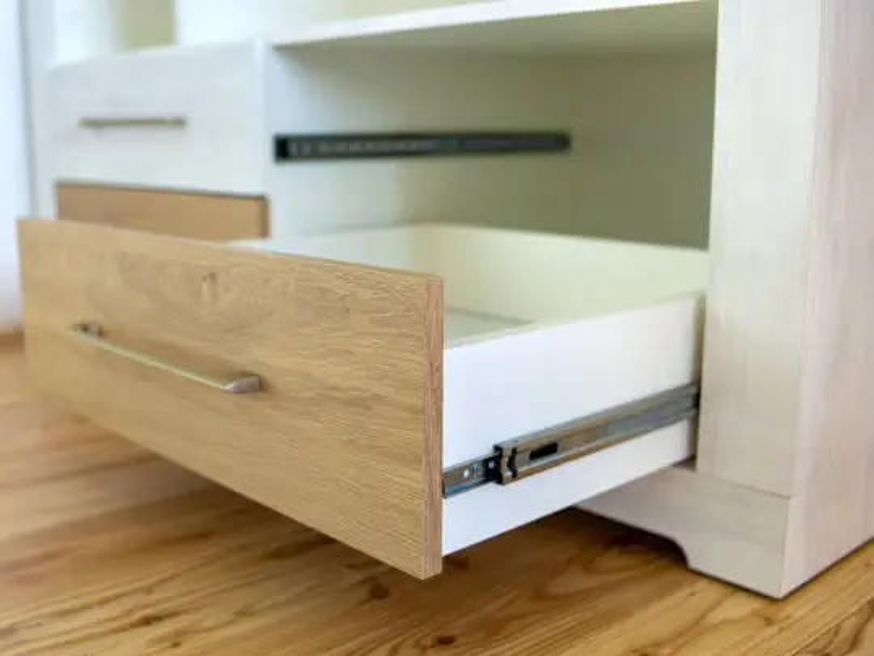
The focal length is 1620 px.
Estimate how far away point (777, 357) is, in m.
1.299
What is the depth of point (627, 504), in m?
1.446
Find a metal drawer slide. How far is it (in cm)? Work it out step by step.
Pixel: (573, 439)
Edge pixels: (444, 485), (696, 397)
Apparent size = sqrt((696 - 444)**2 + (485 - 397)**2) = 267 px
True size ~ 20.0 cm
Distance from the camera = focal length * true size / apparent size = 1620 * 20.0 / 267 = 121.3 cm
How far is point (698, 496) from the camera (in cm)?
138.2
